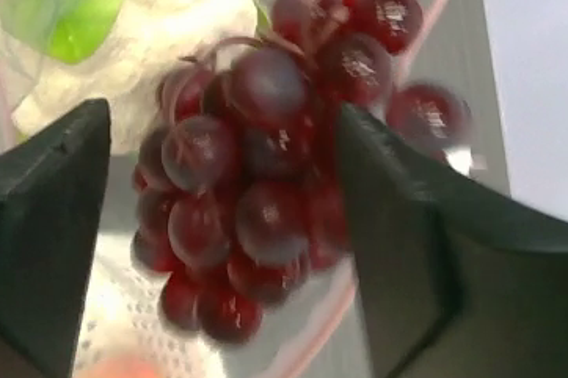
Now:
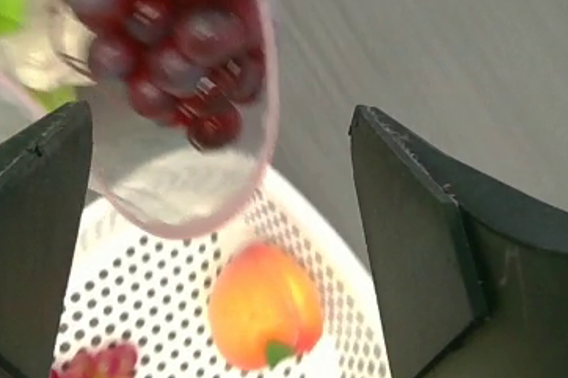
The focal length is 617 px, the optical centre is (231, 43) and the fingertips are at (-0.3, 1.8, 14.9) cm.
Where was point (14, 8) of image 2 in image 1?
[86, 41]
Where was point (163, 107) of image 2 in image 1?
[212, 248]
